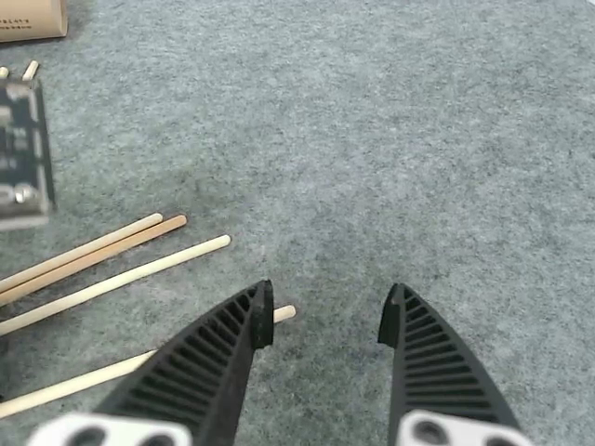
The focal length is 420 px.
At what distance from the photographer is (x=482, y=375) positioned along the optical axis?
0.09 meters

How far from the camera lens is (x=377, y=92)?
267 millimetres

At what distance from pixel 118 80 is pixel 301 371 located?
21.4 cm

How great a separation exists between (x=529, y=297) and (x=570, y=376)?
3.5 cm

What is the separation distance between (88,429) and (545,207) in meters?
0.22

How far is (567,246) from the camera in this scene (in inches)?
8.11

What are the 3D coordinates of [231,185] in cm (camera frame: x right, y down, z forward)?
(-3.3, -1.8, 22.6)

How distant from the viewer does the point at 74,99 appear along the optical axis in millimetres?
262

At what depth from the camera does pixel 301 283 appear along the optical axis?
0.20 meters

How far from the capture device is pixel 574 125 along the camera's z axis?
249mm

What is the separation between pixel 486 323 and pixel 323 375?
75 millimetres

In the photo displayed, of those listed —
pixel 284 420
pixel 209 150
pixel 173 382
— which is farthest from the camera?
pixel 209 150

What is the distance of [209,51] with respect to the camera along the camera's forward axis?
0.29 metres

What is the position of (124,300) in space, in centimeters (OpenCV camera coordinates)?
(-7.6, 3.7, 19.0)

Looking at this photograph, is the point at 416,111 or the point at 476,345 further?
the point at 416,111

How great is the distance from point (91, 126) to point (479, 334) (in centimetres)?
23.4

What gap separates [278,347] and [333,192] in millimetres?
86

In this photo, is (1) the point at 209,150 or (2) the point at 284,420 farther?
(1) the point at 209,150

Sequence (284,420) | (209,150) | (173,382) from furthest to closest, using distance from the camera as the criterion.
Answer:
1. (209,150)
2. (284,420)
3. (173,382)

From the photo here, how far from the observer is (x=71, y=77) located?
273 millimetres

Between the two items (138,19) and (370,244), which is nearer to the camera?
(370,244)

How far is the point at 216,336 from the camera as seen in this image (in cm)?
10.5

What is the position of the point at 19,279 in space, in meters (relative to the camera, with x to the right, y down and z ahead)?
(-0.125, 0.027, 0.192)
